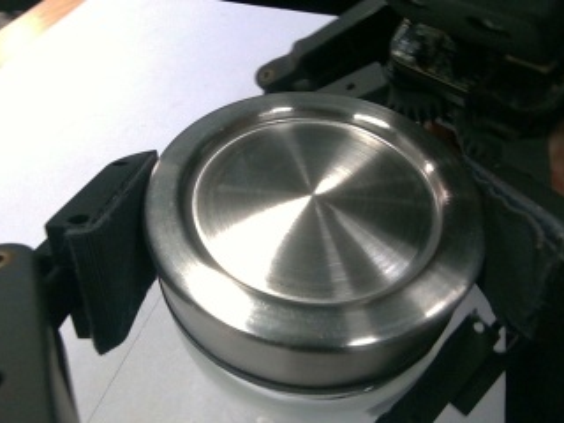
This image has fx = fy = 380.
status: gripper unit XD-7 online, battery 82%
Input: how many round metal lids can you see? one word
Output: One
Input: Compute the depth of the spot at pixel <44, 263> in camera coordinates. (in centimeters) Round it. Answer in a sentence.
Output: In camera coordinates, the spot at pixel <44, 263> has a depth of 7 cm.
Input: Where along the depth axis is the spot at pixel <344, 69>, counting from the camera, in centimeters? Round it. Answer in a sentence.
Output: The image puts the spot at pixel <344, 69> at a depth of 14 cm.
Input: does the lid at <314, 212> exceed 4 cm in distance from the camera
True or false?
Output: true
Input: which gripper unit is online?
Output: Unit XD-7
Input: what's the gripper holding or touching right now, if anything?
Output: The gripper's fingers are around a round brushed metal lid.
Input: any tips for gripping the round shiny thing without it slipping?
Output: Grip evenly on opposite sides.
